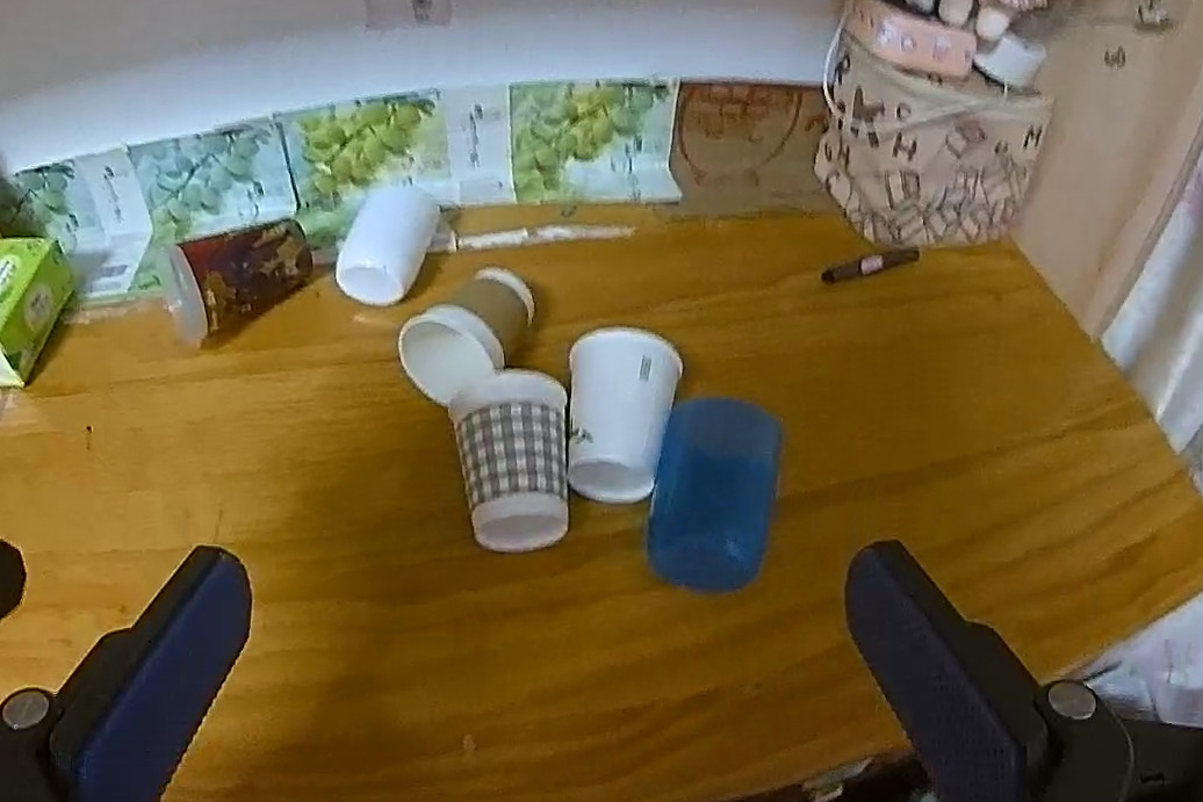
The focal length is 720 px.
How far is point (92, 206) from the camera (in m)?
0.597
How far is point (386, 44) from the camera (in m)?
0.558
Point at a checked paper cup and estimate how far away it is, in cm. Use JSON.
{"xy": [512, 467], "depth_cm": 38.0}
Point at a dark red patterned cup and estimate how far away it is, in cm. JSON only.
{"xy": [239, 279], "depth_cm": 49.9}
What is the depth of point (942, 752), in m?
0.071
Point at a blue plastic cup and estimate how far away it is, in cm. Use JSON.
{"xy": [712, 493], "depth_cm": 37.1}
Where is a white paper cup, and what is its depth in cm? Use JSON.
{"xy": [617, 412], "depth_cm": 40.6}
